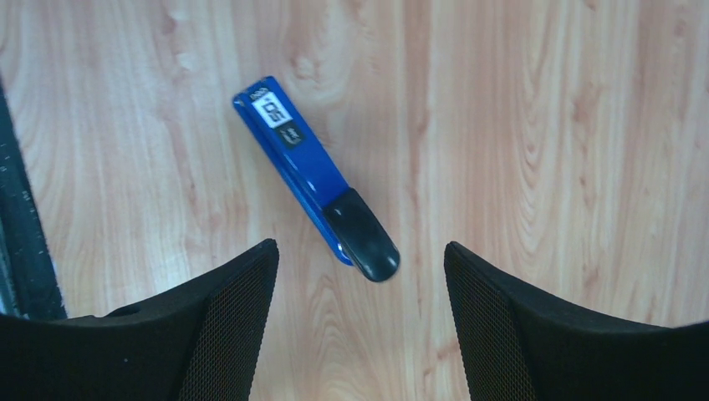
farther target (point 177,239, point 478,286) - Point 177,239
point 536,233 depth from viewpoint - 35 centimeters
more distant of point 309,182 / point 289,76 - Point 289,76
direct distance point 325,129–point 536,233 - 23 centimeters
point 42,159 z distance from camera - 21 centimeters
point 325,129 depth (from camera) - 26 centimeters
